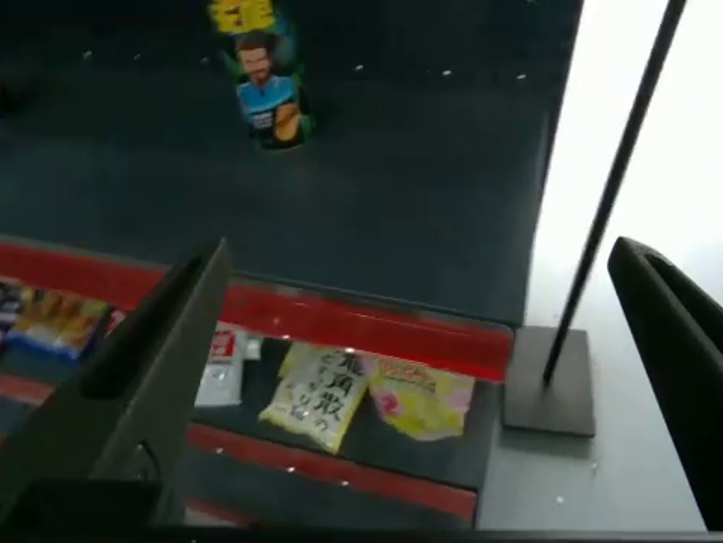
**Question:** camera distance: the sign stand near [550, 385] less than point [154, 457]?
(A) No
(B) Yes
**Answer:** A

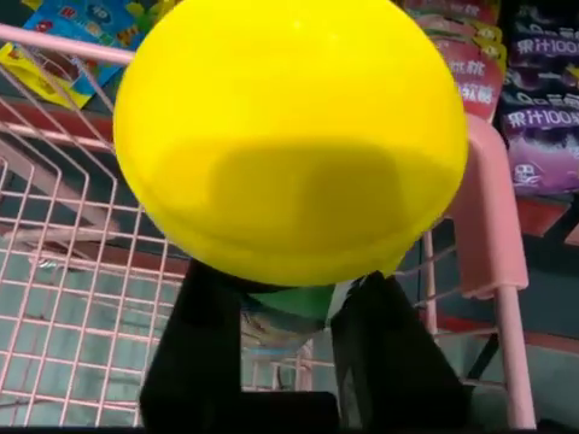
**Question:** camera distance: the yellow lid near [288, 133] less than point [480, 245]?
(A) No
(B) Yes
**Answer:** B

